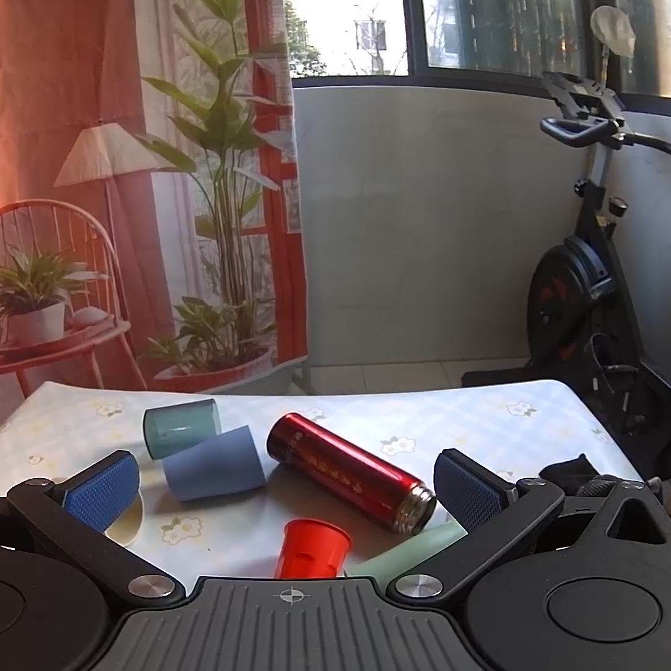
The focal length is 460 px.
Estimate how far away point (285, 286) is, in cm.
125.7
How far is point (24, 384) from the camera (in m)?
0.969
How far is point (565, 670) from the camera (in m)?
0.036
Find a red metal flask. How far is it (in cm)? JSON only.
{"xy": [350, 479], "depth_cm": 44.7}
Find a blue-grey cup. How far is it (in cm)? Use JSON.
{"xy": [213, 472], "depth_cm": 46.5}
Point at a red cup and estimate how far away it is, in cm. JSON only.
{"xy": [312, 549], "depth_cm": 36.6}
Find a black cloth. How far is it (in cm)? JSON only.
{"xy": [572, 472], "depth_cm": 45.6}
